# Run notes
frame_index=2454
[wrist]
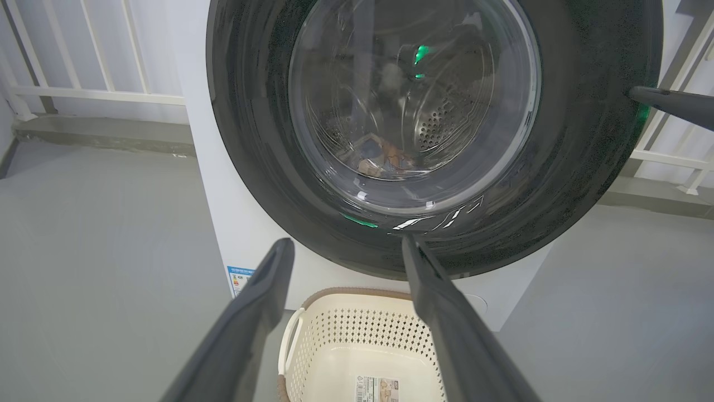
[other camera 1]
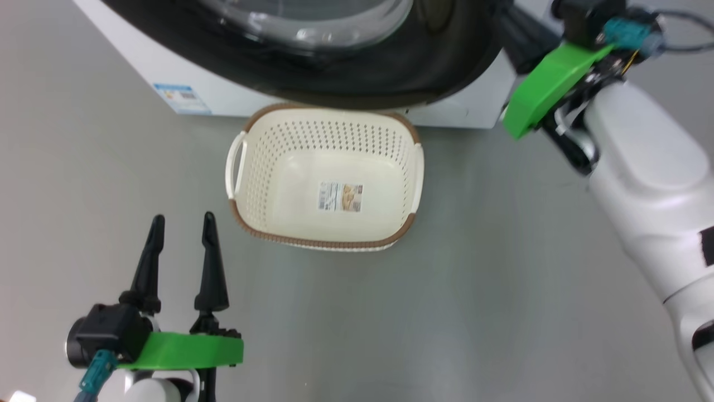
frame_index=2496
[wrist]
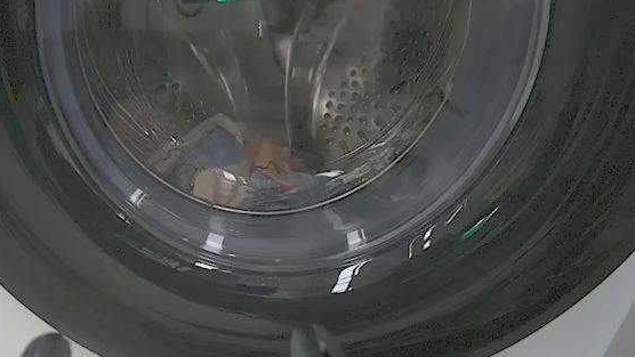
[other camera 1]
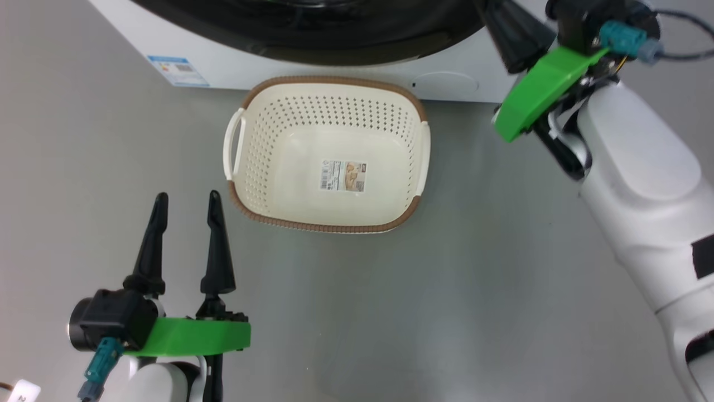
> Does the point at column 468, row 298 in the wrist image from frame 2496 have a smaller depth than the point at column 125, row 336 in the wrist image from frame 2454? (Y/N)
Y
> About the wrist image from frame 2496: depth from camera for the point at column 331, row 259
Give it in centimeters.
about 39.5 cm
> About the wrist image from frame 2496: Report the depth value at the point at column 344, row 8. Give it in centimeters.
about 34.7 cm
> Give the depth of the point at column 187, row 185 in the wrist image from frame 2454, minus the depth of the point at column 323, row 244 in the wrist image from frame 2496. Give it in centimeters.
56.6 cm
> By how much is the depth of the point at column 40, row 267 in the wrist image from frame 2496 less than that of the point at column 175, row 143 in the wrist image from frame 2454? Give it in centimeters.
74.4 cm
